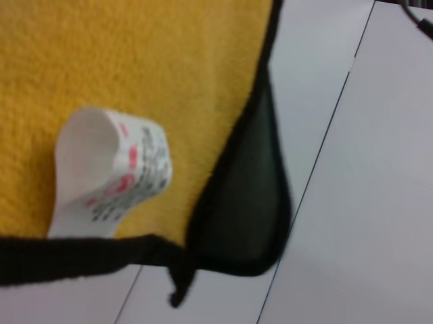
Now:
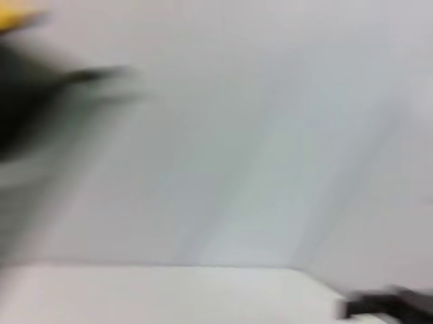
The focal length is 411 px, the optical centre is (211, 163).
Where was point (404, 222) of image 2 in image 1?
out of view
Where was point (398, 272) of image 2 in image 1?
out of view
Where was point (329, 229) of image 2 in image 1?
out of view
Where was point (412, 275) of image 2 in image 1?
out of view
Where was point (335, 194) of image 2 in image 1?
out of view
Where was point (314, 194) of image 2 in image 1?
out of view
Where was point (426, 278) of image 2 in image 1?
out of view
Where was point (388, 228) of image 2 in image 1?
out of view
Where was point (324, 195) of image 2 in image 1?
out of view
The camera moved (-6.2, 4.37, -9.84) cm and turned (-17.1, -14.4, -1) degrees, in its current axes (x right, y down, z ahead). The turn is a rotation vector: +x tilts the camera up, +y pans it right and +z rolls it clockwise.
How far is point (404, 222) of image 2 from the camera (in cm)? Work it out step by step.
In image 1: out of view, so can't triangulate
Depth ≈ 83.5 cm
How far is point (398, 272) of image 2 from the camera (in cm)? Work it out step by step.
In image 1: out of view, so can't triangulate
Depth ≈ 83.8 cm
